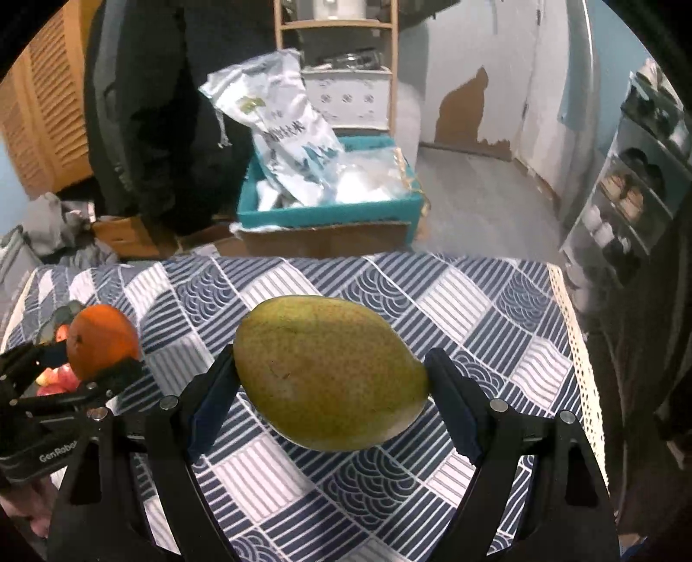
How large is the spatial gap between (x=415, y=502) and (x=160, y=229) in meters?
1.015

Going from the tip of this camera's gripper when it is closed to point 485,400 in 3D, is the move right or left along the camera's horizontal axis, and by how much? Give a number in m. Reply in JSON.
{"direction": "right", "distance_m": 0.049}

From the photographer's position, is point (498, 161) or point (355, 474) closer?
point (355, 474)

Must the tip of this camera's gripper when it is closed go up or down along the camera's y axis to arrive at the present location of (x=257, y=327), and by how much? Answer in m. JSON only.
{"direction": "up", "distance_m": 0.019}

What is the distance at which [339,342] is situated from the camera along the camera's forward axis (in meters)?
0.090

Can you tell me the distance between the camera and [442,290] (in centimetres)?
30.9

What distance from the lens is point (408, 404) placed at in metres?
0.090

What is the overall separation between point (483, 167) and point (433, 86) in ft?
1.817

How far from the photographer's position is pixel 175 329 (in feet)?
0.934

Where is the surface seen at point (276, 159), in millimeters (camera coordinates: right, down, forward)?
(-117, -240, 488)

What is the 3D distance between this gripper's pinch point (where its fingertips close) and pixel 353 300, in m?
0.186

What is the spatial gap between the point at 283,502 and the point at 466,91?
175.1 centimetres

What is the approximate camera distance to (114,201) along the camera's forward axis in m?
0.525

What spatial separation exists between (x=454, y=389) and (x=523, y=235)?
46.26 inches

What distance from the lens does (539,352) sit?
24.3 centimetres

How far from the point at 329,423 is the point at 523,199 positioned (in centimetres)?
150.4

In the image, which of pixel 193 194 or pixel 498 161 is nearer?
pixel 193 194

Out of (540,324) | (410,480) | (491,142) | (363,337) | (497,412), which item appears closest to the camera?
(497,412)

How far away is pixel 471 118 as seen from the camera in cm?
121.8

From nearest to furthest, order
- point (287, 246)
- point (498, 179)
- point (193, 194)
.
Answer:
point (287, 246) < point (193, 194) < point (498, 179)

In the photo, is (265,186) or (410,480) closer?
(410,480)

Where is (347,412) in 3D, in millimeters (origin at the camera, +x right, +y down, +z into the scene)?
(4, 45, 83)

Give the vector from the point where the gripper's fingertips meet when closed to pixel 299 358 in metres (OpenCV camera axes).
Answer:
(-0.013, -0.010, -0.042)

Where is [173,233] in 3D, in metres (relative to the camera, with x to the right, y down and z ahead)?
(-0.606, -0.175, 0.864)

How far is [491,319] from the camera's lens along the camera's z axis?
289 millimetres

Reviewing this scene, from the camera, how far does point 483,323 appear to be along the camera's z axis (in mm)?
288

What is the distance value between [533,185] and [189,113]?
5.611 feet
